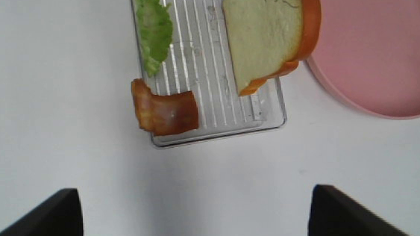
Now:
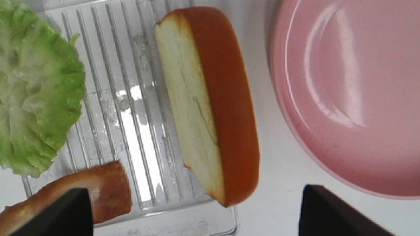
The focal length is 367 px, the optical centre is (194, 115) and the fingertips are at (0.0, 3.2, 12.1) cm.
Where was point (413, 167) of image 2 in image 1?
[401, 105]
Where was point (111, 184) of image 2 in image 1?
[185, 107]
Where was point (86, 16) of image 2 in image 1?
out of view
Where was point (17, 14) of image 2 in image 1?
out of view
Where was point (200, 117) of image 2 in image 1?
[282, 5]
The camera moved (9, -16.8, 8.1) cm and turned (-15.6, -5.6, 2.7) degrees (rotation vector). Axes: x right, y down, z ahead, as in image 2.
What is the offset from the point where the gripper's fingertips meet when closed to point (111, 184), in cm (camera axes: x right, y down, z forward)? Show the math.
Same point in image 1: (185, 107)
Lens distortion: small
With the camera's turn undone = (185, 107) rotated by (15.6, 5.6, -2.7) degrees = (219, 3)
Parallax in y = 3 − 184 = -181 px
Pixels from centre = 3 − 115 = -112 px
Depth = (focal length × move down − pixels from centre × move ahead) / parallax = (367 × (-16.8) − (-112) × 8.1) / (-181) = (-6165.6 − (-907.2)) / (-181) = -5258.4 / (-181) = 29.1 cm
Right of the camera = (x − centre x) × depth / focal length = (111 − 194) × 29.1 / 367 = -6.6 cm
Down from the camera = (y − centre y) × depth / focal length = (184 − 115) × 29.1 / 367 = 5.5 cm
From the fingertips = (right, down, depth) − fingertips = (-6.6, 5.5, 29.1) − (0.0, 3.2, 12.1) = (-6.6, 2.3, 17.0) cm
Between the fingers? no
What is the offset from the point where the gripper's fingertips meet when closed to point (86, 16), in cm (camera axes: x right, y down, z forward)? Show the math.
Same point in image 1: out of view, so can't triangulate
Depth by eye ≈ 27.7 cm
Right of the camera = (x − centre x) × depth / focal length = (86 − 194) × 27.7 / 367 = -8.2 cm
Down from the camera = (y − centre y) × depth / focal length = (16 − 115) × 27.7 / 367 = -7.5 cm
From the fingertips = (right, down, depth) − fingertips = (-8.2, -7.5, 27.7) − (0.0, 3.2, 12.1) = (-8.2, -10.7, 15.6) cm
Between the fingers? no
